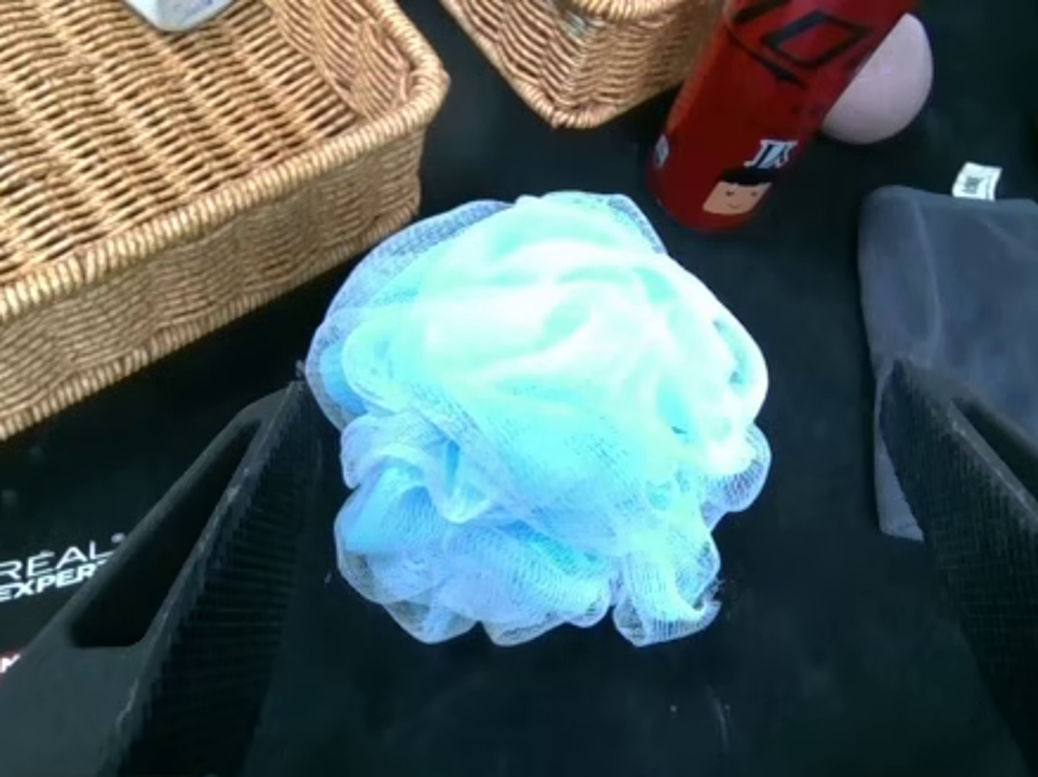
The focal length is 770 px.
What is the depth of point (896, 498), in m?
0.319
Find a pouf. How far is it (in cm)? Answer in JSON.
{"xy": [553, 406], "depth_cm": 19.5}
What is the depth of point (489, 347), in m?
0.200
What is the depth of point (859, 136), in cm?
39.2
